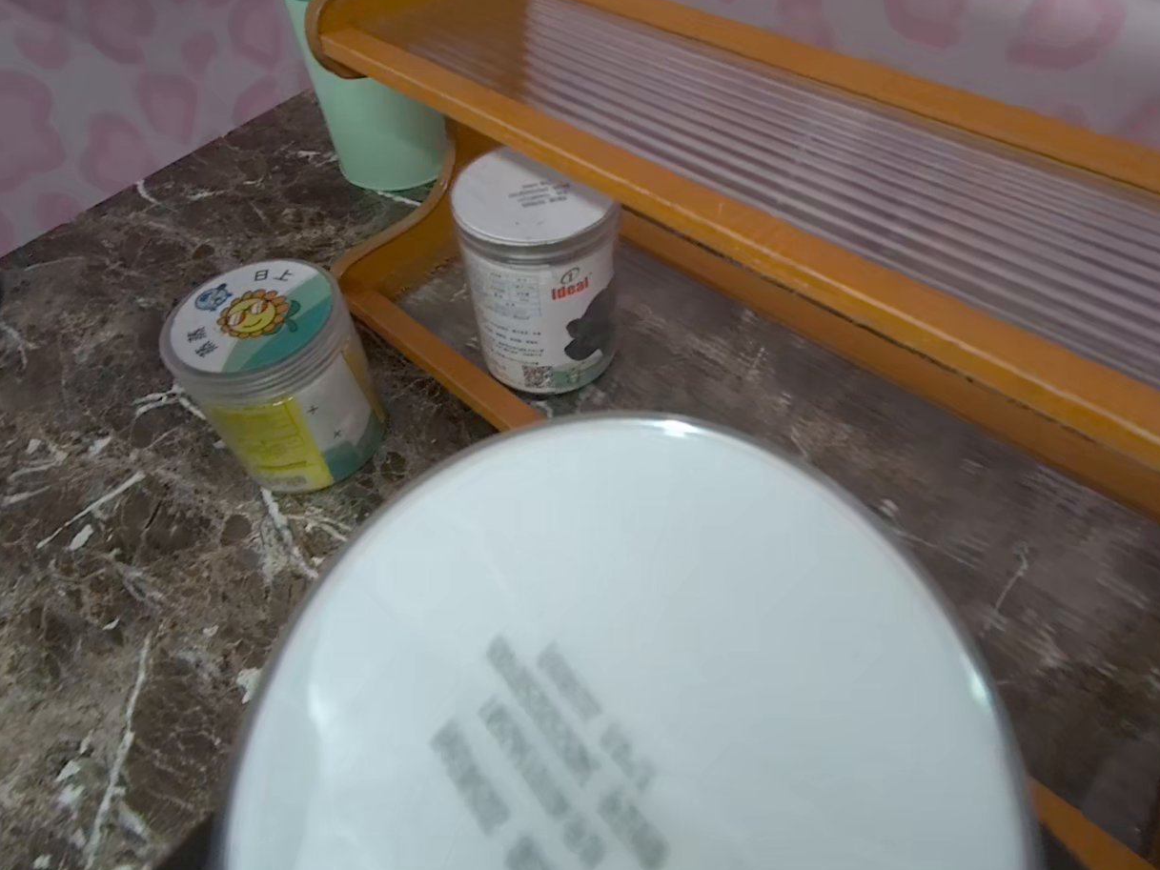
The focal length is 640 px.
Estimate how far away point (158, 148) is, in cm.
59.9
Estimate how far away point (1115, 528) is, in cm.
32.6
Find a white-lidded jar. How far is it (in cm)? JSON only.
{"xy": [535, 224], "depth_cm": 30.4}
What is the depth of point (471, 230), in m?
0.303
